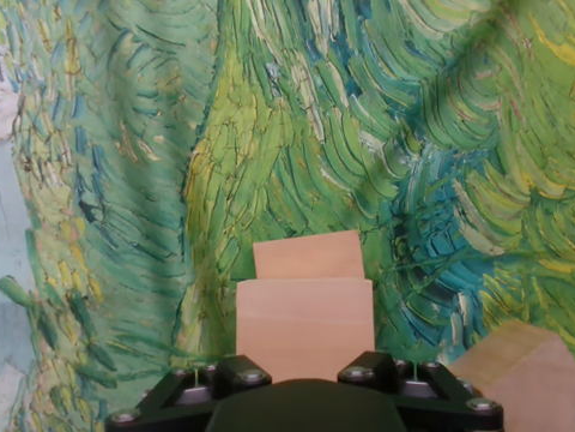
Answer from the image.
Question: Using depth, how far is point 134,157 from point 7,277 in millimeters?
Answer: The distance is about 106 mm.

Question: For this image, determine the depth of point 549,64. Report lengths in millimeters.
Answer: I'd say 383 mm.

Question: Can you tell how far point 224,234 is from the camera in millimeters?
Answer: 358 mm, roughly.

Question: please estimate depth for point 542,93
Report lengths in millimeters.
Answer: It's about 380 mm away.

Question: the depth at point 7,277 in millimeters?
Answer: Its depth is about 345 mm.

Question: Tell me how far into the scene point 134,157 sits, measured from the camera. Report lengths in millimeters.
Answer: It's about 353 mm away.

Question: quick q: point 510,147 under 700 mm from the cam?
Answer: Yep

Question: Along the viewing direction, how far away is point 216,288 in millimeters?
Answer: I'd estimate 353 mm.

